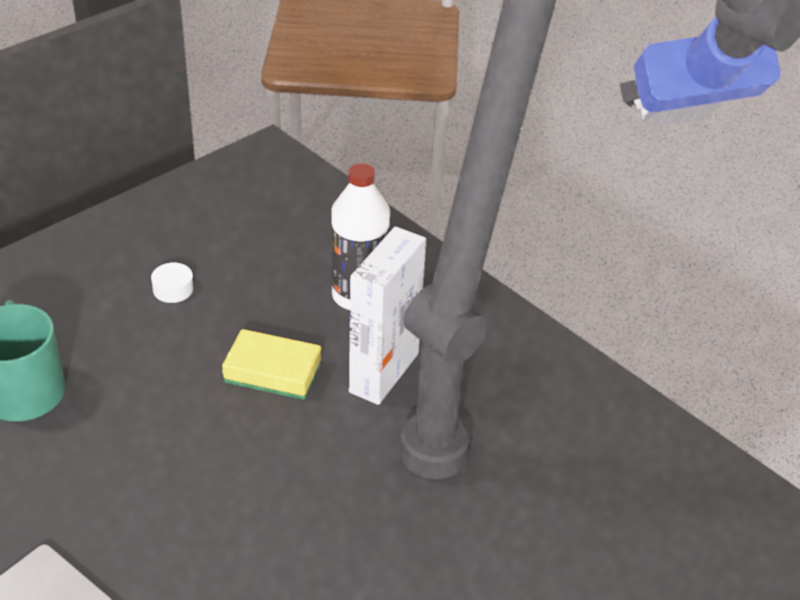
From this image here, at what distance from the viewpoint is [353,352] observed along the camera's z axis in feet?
4.376

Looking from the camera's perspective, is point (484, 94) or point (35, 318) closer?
point (484, 94)

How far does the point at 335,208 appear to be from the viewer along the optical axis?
4.629 ft

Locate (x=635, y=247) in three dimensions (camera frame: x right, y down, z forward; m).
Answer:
(0.588, -0.131, 3.029)

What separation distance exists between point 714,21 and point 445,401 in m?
0.447

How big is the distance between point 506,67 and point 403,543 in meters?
0.497

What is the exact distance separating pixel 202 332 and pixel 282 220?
0.232 meters

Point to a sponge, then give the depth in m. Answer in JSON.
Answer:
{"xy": [272, 364], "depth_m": 1.369}

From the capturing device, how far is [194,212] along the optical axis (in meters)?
1.612

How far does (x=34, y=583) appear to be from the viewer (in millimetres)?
1161

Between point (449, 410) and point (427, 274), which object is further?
point (427, 274)

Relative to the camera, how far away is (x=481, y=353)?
4.705 ft

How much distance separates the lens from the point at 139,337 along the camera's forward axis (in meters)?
1.433

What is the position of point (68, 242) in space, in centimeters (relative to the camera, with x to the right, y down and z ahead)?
(-42.5, -7.4, 155.7)

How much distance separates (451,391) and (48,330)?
18.04 inches

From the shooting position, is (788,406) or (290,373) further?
(788,406)

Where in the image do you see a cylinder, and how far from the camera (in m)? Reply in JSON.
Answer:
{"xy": [172, 282], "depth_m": 1.475}

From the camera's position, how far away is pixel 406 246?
1299mm

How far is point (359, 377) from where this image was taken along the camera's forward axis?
4.444 ft
